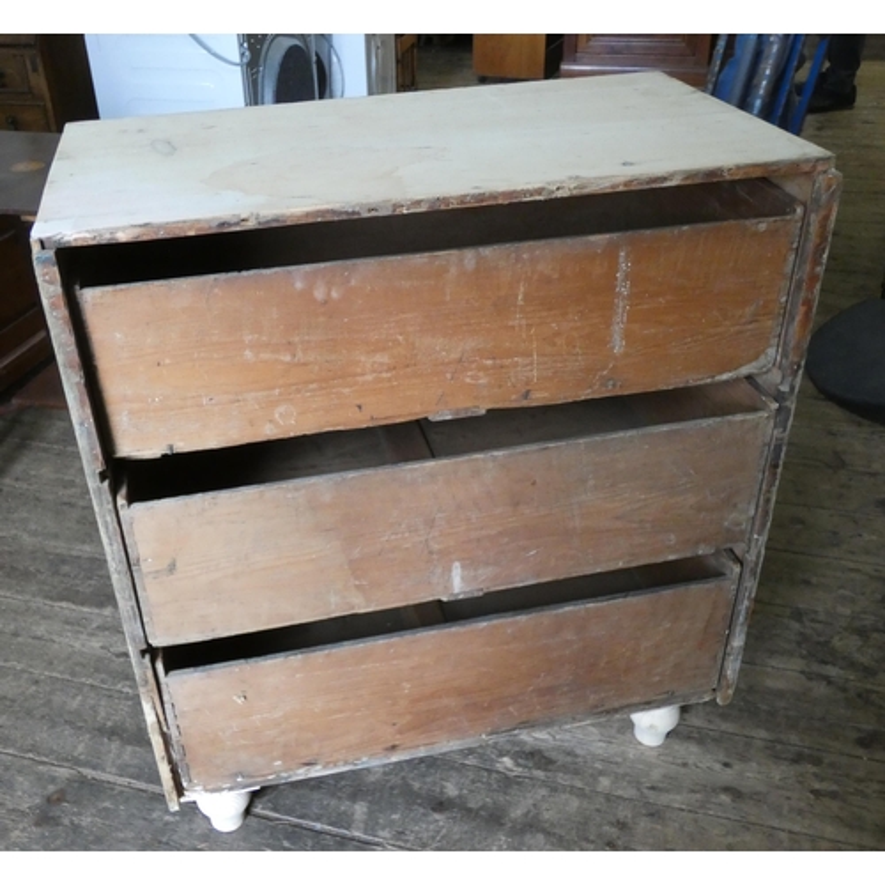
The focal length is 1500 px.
the bottom drawer at (x=441, y=673) depth from viewpoint = 1.95 m
viewer distance to the middle drawer at (x=452, y=514) = 1.83 m
the top drawer at (x=430, y=314) distance from lens = 1.69 m
lens-to-chest of drawers distance = 1.75 m
distance between the bottom drawer at (x=441, y=673) and the middle drawer at (x=452, y=514) = 0.24 m
the point at (x=758, y=485) distance from lens = 1.92 m
